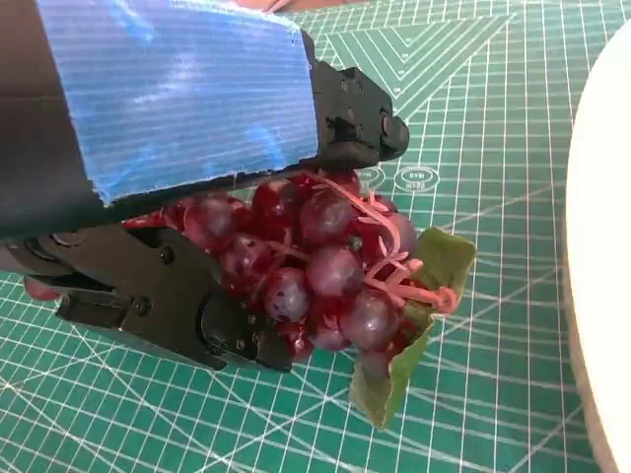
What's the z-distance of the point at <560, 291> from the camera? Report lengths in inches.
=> Around 5.5in.
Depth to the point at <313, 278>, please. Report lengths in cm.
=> Somewhere near 11.4cm.
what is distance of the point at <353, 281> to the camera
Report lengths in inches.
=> Looks like 4.5in.
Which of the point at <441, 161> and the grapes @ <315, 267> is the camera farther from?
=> The point at <441, 161> sits farther back.
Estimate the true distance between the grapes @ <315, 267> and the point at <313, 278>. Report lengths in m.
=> 0.003m
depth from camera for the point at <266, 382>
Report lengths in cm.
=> Approximately 14.9cm.
